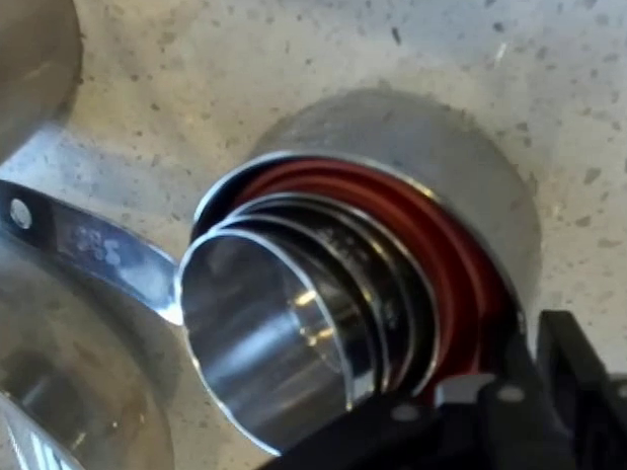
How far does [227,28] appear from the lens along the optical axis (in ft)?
0.649

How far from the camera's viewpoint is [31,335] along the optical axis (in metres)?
0.222

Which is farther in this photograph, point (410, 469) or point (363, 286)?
point (363, 286)

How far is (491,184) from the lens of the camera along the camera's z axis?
0.172 m

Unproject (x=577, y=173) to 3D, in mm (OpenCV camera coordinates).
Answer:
(66, -15, 182)

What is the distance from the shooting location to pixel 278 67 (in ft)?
0.649

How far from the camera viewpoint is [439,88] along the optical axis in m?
0.184

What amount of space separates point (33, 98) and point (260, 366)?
9.4 cm

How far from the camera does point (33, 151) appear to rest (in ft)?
0.821

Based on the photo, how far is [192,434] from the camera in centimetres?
31.4

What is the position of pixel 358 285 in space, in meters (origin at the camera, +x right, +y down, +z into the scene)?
(0.009, 0.010, 0.153)

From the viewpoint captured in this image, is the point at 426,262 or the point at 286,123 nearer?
the point at 426,262

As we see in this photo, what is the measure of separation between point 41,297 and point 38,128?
2.07 inches

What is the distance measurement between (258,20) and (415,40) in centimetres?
4.1

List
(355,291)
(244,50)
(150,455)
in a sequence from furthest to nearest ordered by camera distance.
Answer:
1. (150,455)
2. (244,50)
3. (355,291)

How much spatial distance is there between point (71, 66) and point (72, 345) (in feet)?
0.269

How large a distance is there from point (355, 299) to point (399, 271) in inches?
0.46

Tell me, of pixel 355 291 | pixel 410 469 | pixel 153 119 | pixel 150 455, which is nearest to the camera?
pixel 410 469

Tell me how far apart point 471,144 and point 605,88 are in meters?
0.033

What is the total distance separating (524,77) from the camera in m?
0.174

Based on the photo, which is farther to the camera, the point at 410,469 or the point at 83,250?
the point at 83,250

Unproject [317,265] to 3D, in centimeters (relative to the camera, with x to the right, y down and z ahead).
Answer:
(0.1, 0.6, 15.3)

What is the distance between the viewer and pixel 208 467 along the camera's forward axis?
0.325 m
